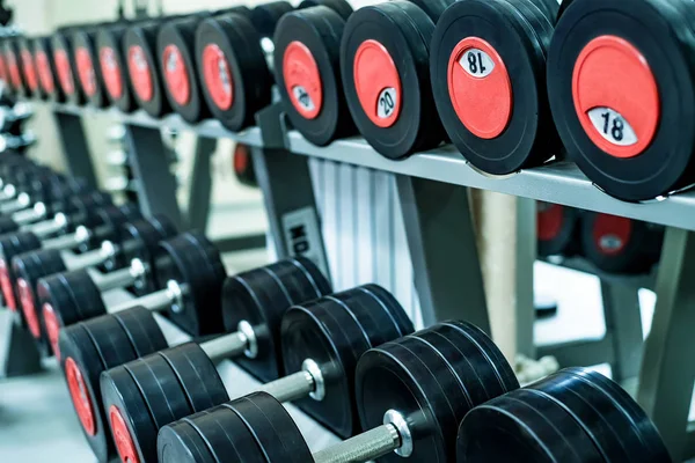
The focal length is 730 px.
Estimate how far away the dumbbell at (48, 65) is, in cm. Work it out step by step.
Edges: (38, 36), (55, 102)
Physical size ~ 20.2 cm
Size in pixels = sqrt((55 - 38)**2 + (102 - 36)**2) = 68 px
Depth = focal length * physical size / size in pixels = 730 * 20.2 / 68 = 216.9 cm
